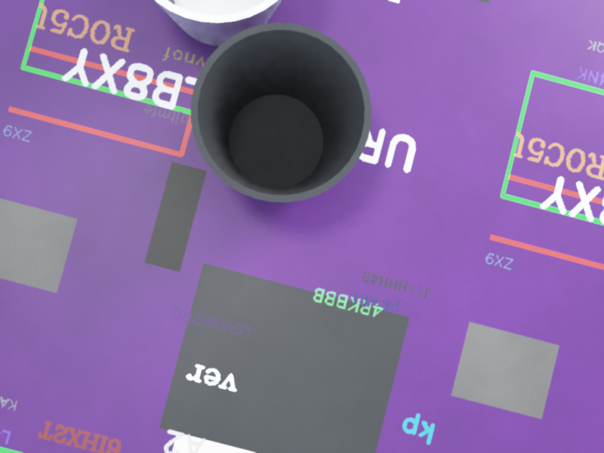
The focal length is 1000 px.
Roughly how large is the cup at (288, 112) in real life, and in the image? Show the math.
Real span ≈ 7.6 cm
Opposite edges: (190, 112), (371, 112)
Span in pixels = 371 − 190 = 181 px
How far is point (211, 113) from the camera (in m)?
0.450
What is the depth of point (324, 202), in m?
0.508
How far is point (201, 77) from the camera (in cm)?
42.1
